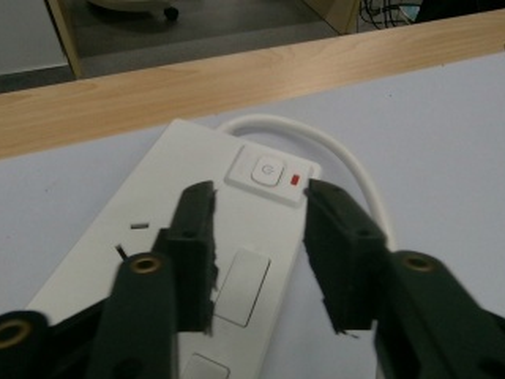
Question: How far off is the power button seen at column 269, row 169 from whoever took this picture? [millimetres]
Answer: 168 mm.

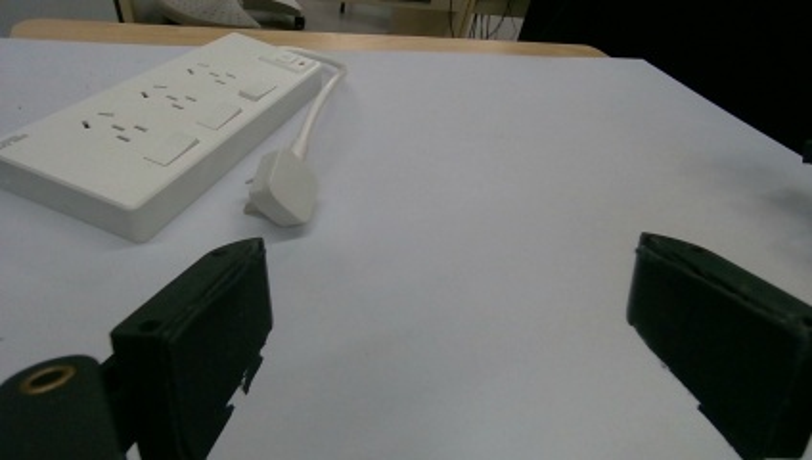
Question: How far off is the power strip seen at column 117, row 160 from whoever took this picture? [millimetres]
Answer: 220 mm.

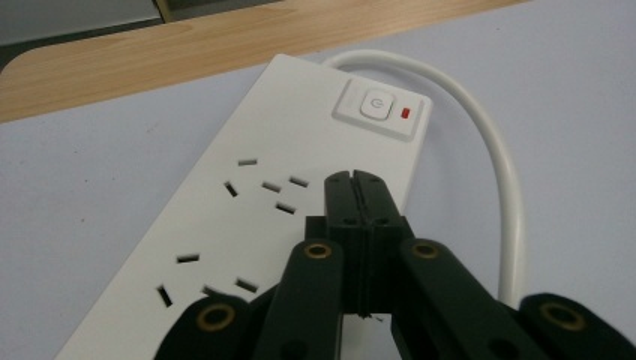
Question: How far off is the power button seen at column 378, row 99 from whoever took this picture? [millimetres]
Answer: 154 mm.

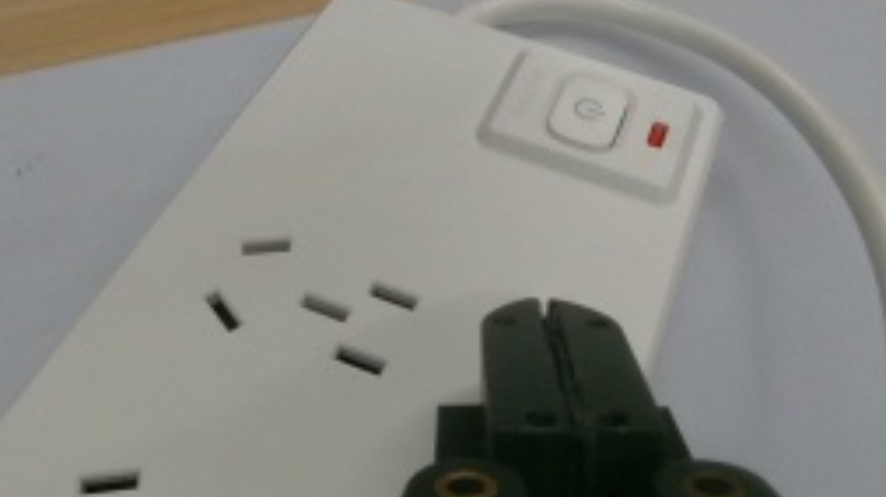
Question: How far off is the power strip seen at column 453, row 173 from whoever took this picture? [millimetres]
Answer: 138 mm.

